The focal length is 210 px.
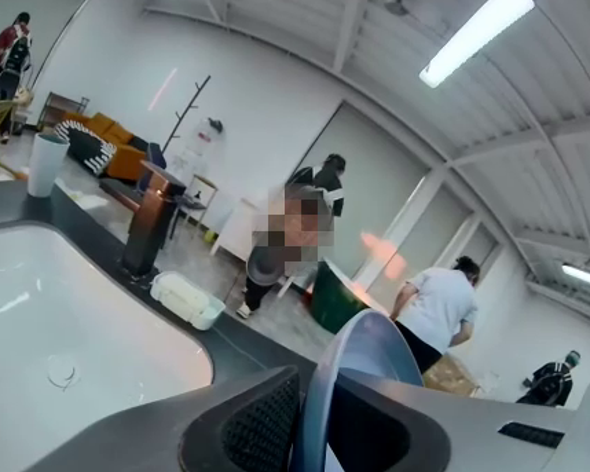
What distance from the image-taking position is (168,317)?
0.28 meters

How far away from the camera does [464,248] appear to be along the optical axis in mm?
2812

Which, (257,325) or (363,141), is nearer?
(257,325)

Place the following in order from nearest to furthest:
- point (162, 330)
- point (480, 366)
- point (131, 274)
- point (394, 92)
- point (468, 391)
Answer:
point (162, 330), point (131, 274), point (468, 391), point (394, 92), point (480, 366)

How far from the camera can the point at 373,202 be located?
9.165 ft

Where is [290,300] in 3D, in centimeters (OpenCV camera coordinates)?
(-5.2, 77.1, 239.9)

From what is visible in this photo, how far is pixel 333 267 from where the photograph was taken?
2.38 m

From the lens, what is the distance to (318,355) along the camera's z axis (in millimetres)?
1653

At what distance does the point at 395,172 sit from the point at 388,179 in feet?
0.49

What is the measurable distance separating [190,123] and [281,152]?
131.6 centimetres

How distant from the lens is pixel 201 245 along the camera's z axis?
2.32m

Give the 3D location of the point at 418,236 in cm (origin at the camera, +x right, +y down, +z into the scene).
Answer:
(182.2, -3.7, 280.2)

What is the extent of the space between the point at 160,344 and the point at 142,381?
0.06 m

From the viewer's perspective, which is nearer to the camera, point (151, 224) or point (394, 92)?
point (151, 224)

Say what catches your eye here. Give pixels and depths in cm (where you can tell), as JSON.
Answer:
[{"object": "small white dish", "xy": [184, 300], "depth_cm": 29.7}, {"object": "pale cup", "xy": [44, 161]}, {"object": "white sink", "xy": [11, 341]}]

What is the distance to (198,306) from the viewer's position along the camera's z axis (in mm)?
304

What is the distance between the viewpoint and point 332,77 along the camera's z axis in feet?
8.42

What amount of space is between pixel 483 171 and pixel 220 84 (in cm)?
378.1
